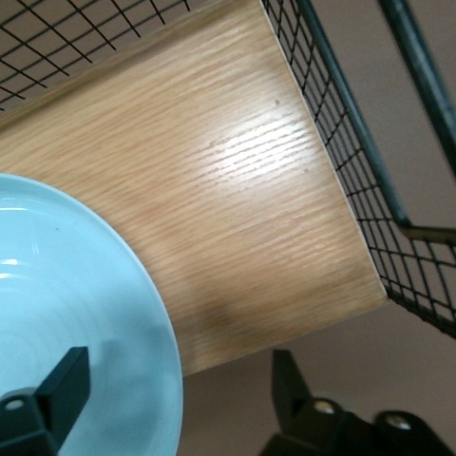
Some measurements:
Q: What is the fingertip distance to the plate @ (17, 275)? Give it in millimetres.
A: 93 millimeters
